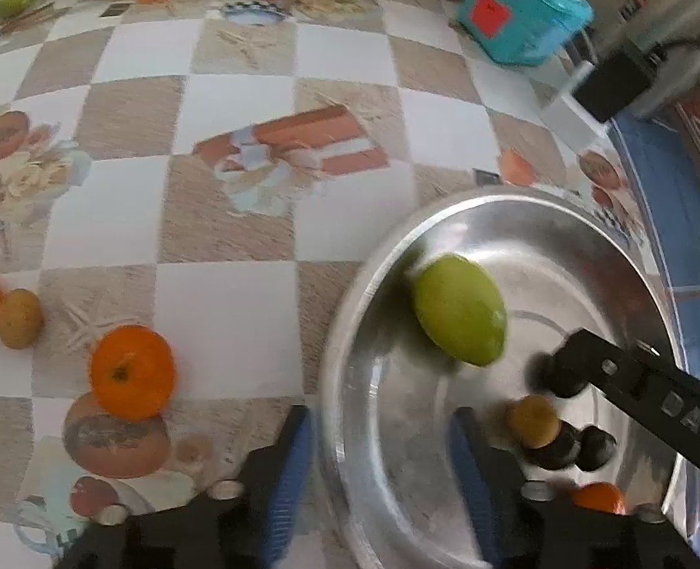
**distance from camera to the steel bowl at pixel (x=370, y=322)? No need to be exact.**
0.16 meters.

**Is it the teal box at pixel (x=520, y=13) or the surface at (x=315, y=250) that's farther from the camera?**
The teal box at pixel (x=520, y=13).

**The surface at (x=313, y=315) is less than 0.096 meters from camera, true? (yes/no)**
No.

**Checking: how far is the small brown fruit at pixel (x=532, y=421) from the steel bowl at pixel (x=370, y=322)? No need to be exact.**
0.09 meters.

**Checking: how far is the small brown fruit at pixel (x=532, y=421) from my camera right now? No need to be exact.**
0.16 meters.

**Find out if the green mango at pixel (x=459, y=310) is farther than 0.24 meters from the camera
(yes/no)**
No.

